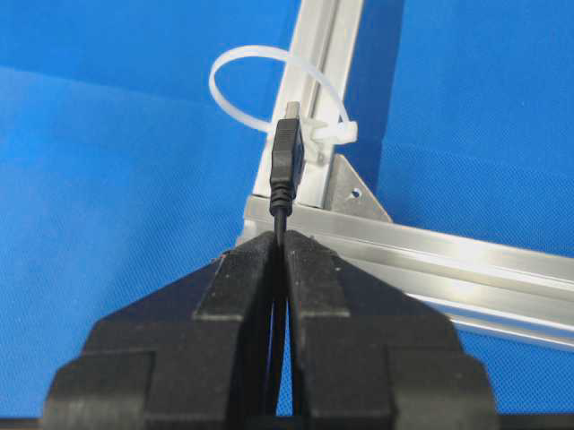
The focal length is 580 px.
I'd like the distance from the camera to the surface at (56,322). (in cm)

Depth: 24.0cm.

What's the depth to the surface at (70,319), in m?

0.241m, roughly.

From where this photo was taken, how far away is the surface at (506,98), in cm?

It's roughly 29.5cm from the lens.

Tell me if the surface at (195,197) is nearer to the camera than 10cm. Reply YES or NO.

NO

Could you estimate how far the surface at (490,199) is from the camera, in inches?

The camera is 10.6in from the surface at (490,199).

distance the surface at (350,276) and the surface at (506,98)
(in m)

It comes to 0.225m.

